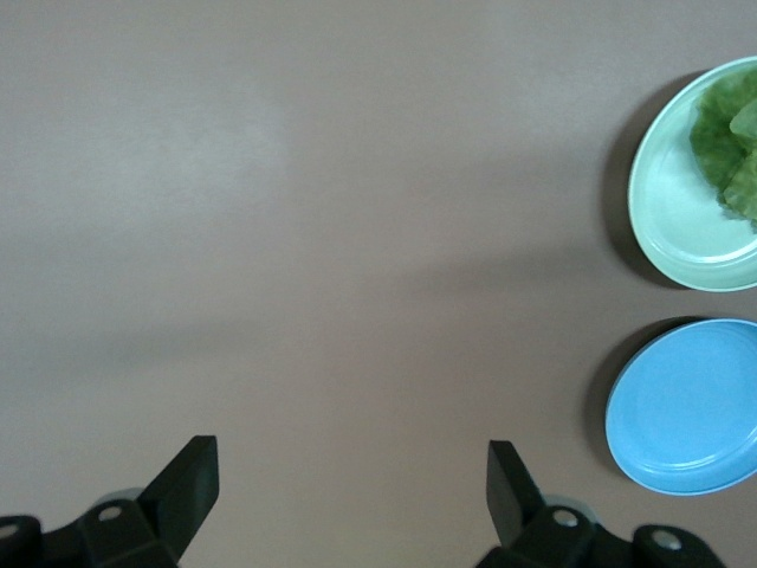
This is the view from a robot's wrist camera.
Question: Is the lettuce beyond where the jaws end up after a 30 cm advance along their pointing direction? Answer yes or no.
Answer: no

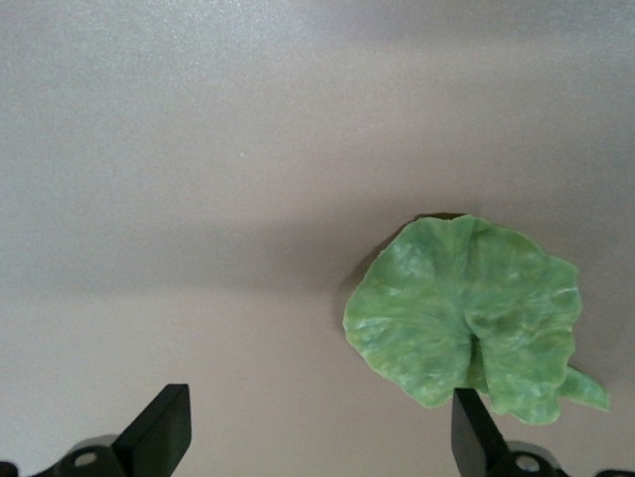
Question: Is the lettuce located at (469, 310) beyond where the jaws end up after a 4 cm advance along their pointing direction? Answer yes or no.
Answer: yes

